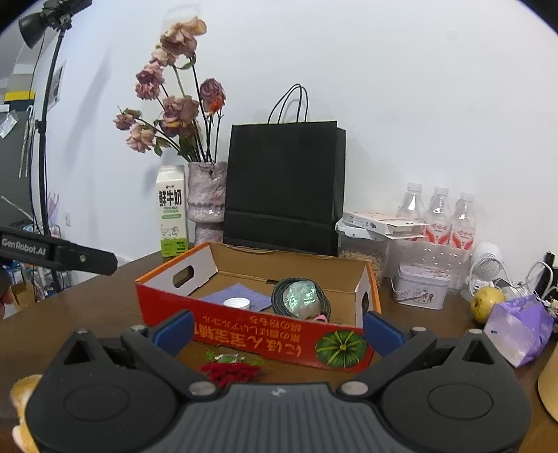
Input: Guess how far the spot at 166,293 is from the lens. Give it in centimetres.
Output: 30.8
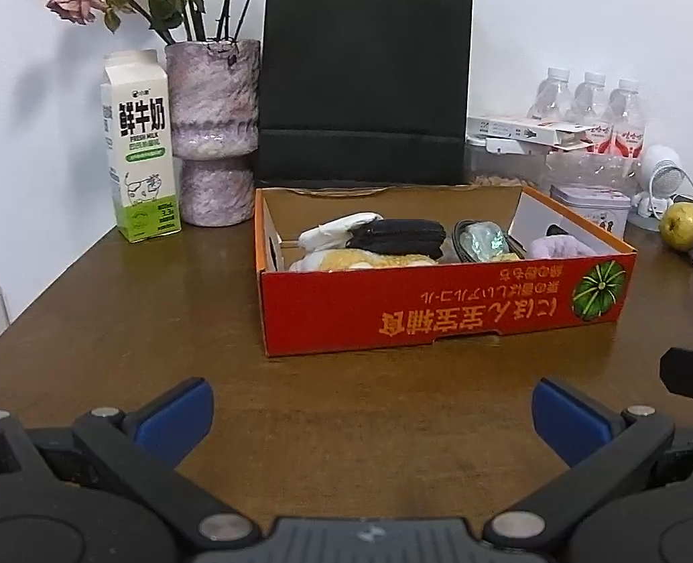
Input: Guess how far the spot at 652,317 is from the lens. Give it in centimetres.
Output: 43.0
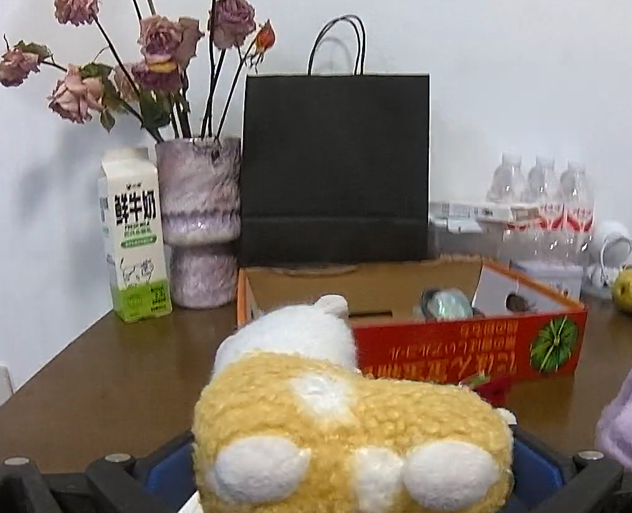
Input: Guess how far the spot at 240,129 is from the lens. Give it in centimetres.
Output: 71.2
